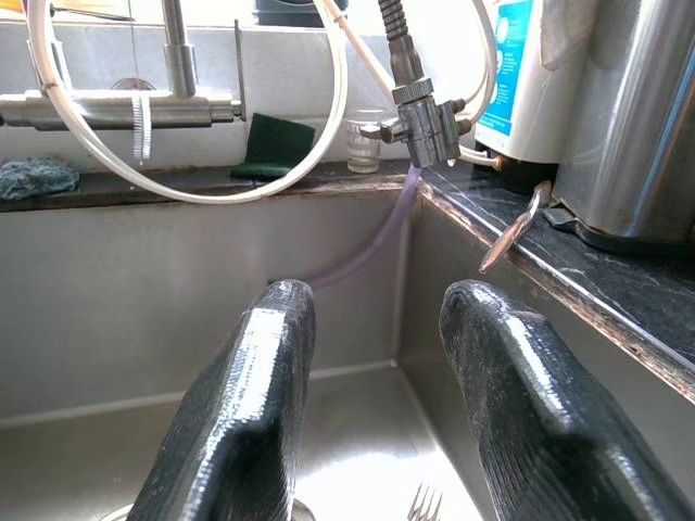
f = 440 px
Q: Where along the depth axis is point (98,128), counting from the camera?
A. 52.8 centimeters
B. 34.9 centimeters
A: B
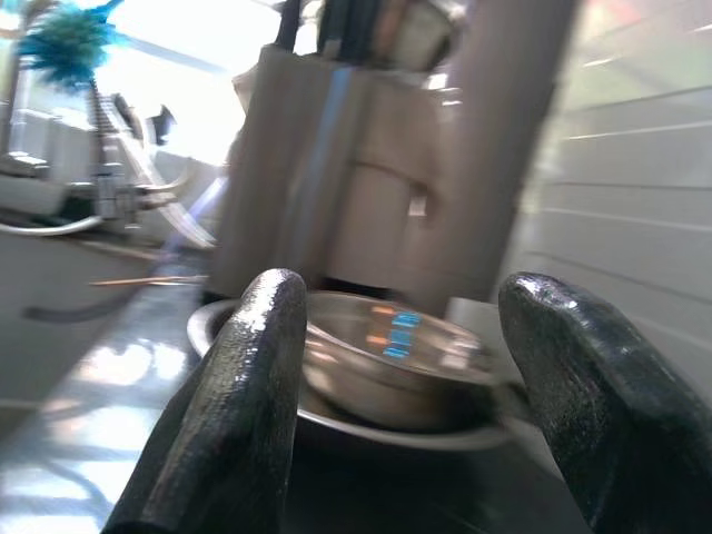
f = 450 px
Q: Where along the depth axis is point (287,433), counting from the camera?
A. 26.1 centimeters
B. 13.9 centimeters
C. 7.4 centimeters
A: C
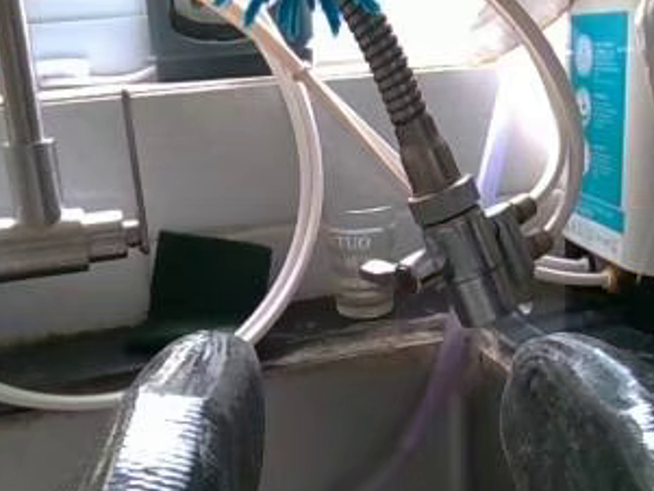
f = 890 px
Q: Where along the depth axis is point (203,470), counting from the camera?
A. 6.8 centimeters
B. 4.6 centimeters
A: A
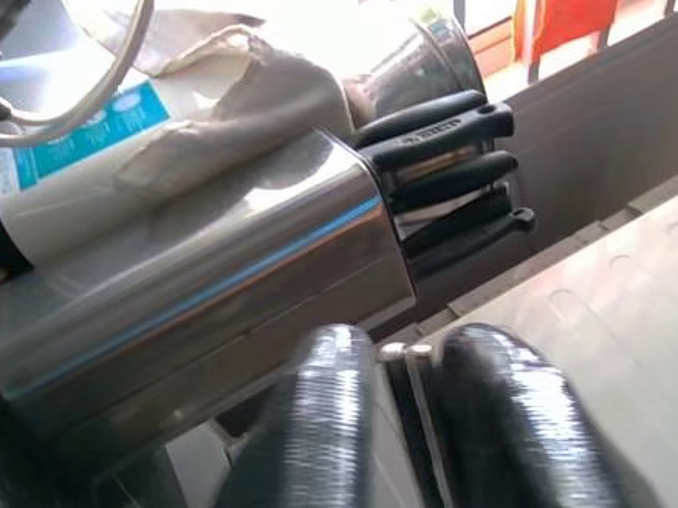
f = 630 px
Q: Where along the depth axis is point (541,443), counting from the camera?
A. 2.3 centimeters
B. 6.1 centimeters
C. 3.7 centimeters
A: B
